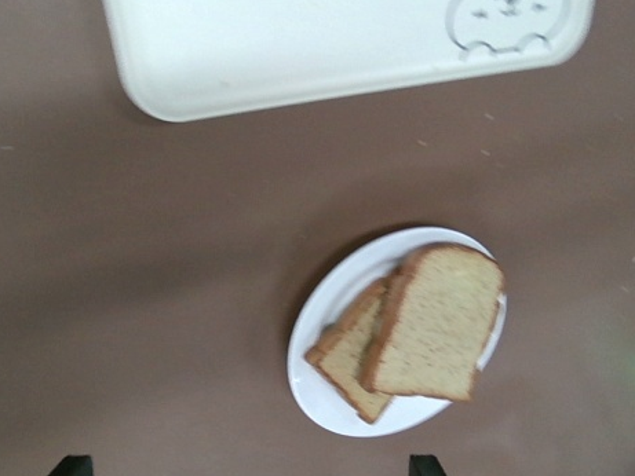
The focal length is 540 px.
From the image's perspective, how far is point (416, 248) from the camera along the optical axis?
470 mm

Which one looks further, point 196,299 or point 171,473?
point 171,473

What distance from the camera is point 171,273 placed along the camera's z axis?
414mm

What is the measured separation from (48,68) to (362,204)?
25.7 cm

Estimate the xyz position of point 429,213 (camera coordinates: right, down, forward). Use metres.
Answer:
(0.100, -0.021, 0.492)

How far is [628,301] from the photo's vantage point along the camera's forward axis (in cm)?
65.7

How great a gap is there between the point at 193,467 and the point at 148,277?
20.9 cm

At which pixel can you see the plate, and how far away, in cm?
(318, 384), 49.2 cm

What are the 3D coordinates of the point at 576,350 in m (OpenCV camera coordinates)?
(0.313, 0.136, 0.655)

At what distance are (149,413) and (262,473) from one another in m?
0.149

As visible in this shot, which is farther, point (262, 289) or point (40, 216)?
point (262, 289)

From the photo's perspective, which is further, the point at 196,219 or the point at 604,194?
the point at 604,194

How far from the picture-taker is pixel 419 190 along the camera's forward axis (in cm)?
47.8

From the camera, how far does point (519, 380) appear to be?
0.636m

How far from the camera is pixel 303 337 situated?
0.461 meters

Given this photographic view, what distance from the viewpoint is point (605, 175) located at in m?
0.558

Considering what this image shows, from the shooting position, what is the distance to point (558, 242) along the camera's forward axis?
0.571m

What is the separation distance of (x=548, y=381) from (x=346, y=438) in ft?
0.895
